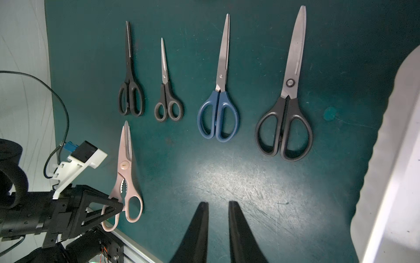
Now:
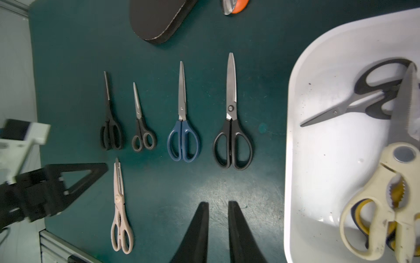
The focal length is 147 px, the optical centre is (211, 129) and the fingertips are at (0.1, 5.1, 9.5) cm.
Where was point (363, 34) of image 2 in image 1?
out of view
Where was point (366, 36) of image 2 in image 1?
out of view
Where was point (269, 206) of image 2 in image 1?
[319, 207]
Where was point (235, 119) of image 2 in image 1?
[294, 97]
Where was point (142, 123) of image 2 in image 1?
[168, 89]
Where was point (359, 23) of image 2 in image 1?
out of view
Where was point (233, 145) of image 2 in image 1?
[286, 130]
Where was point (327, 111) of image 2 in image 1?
out of view
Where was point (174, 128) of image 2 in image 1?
[209, 100]
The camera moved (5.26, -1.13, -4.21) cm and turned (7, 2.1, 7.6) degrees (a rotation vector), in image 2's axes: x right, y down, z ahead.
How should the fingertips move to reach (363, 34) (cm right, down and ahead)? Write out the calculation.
Same point in image 1: out of view, so can't triangulate
Estimated depth ≈ 13.4 cm
Right of the camera ≈ 13.9 cm
Down from the camera ≈ -8.1 cm
Offset = (right, down, depth) - fingertips = (13.9, -8.1, 13.4) - (0.1, 5.1, 9.5) = (13.8, -13.2, 3.9) cm
Between the fingers? no
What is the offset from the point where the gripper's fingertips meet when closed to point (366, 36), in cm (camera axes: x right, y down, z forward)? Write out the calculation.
Same point in image 1: out of view, so can't triangulate
Estimated depth ≈ 13.6 cm
Right of the camera ≈ 14.4 cm
Down from the camera ≈ -8.1 cm
Offset = (right, down, depth) - fingertips = (14.4, -8.1, 13.6) - (0.1, 5.1, 9.5) = (14.3, -13.2, 4.1) cm
Between the fingers? no
